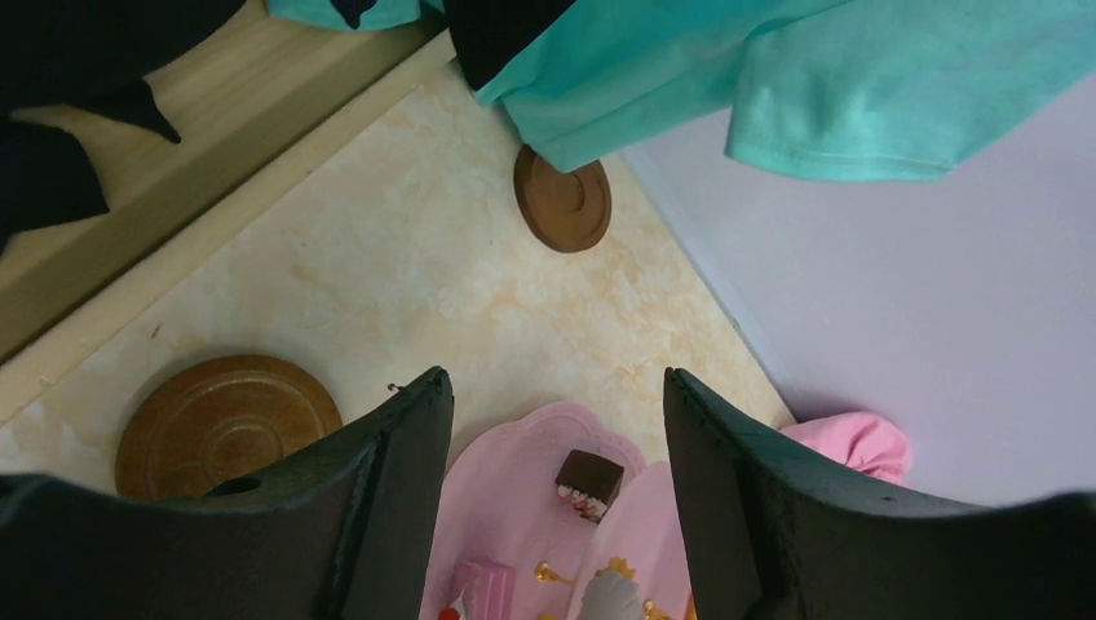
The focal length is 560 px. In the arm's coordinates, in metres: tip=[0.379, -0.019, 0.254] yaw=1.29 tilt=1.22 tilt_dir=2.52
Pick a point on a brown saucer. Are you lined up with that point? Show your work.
Brown saucer: pixel (241, 410)
Where the gripper would land if lowered straight down: (280, 409)
Error right in the image ≈ -0.019 m
Error up in the image ≈ -0.001 m
Image right, in the arm's axes = (cos(yaw), sin(yaw)) = (cos(1.29), sin(1.29)) = (0.277, 0.961)
Image up, in the arm's axes = (-sin(yaw), cos(yaw)) = (-0.961, 0.277)
Move = error right * image right + error up * image up = -0.019 * (0.277, 0.961) + (-0.001) * (-0.961, 0.277) = (-0.004, -0.019) m
New position = tip + move = (0.379, -0.019) + (-0.004, -0.019) = (0.375, -0.038) m
Distance to move = sqrt((-0.004)^2 + (-0.019)^2) = 0.019 m
Lined up (within 0.02 m)? 0.019 < 0.02, so yes
